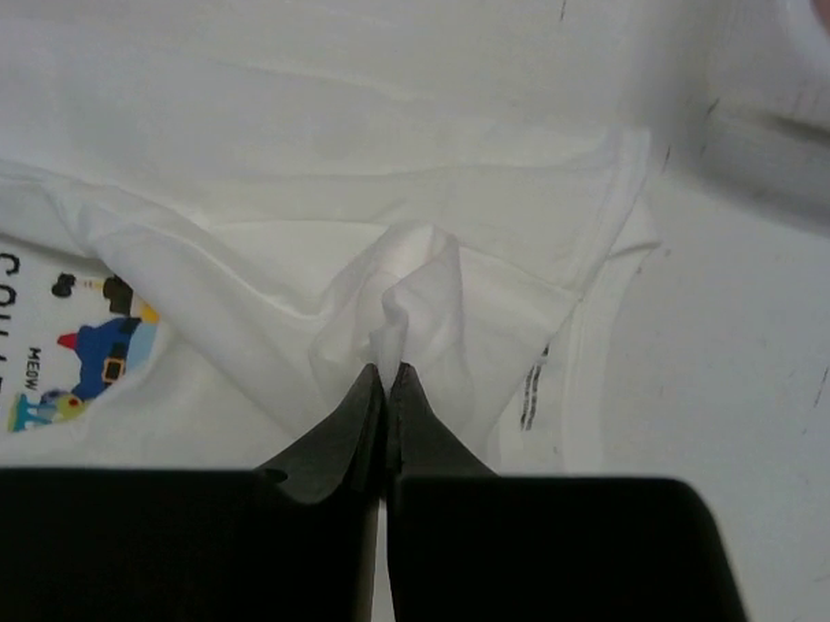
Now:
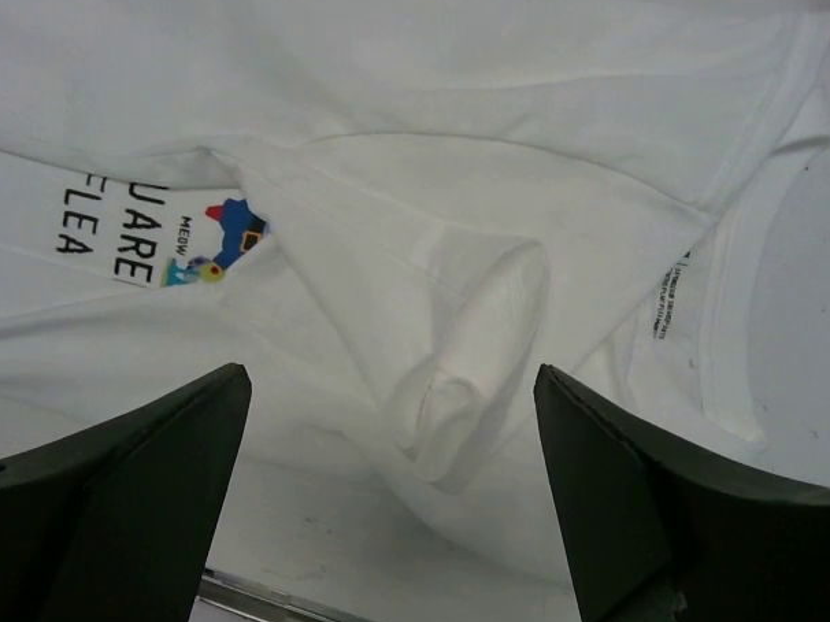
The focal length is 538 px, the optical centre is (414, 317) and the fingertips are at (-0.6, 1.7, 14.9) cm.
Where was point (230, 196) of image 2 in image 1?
[86, 322]
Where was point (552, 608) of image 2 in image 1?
out of view
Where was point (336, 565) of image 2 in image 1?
out of view
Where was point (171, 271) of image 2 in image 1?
[22, 408]
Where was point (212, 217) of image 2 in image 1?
[66, 345]
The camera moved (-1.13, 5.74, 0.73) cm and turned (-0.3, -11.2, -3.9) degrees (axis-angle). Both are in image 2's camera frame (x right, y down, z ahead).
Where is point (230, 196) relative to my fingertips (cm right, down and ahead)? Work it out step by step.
Same point in image 1: (86, 322)
Lens distortion: small
Without the rotation = (86, 322) rotated by (0.3, 11.2, 3.9) degrees = (217, 302)
Shift in y = 302 - 196 = 106 px
Pixels from centre = 302 - 317 = -15 px
Depth = (focal length · move down - pixels from centre · move ahead) / shift = (538 · 5.74 - (-15) · 0.73) / 106 = (3088.12 - (-10.95)) / 106 = 3099.07 / 106 = 29.2 cm
Right of the camera = (x - centre x) · depth / focal length = (230 - 414) · 29.2 / 538 = -10.0 cm
Down from the camera = (y - centre y) · depth / focal length = (196 - 317) · 29.2 / 538 = -6.6 cm
Offset = (right, down, depth) - fingertips = (-10.0, -6.6, 29.2) - (-0.6, 1.7, 14.9) = (-9.4, -8.3, 14.3) cm
Between the fingers? no
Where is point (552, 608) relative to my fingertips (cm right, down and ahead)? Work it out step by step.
Same point in image 1: out of view, so can't triangulate
Estimated depth ≈ 28.6 cm
Right of the camera ≈ 7.5 cm
Down from the camera ≈ 15.7 cm
Offset = (right, down, depth) - fingertips = (7.5, 15.7, 28.6) - (-0.6, 1.7, 14.9) = (8.1, 14.0, 13.7) cm
Between the fingers? no
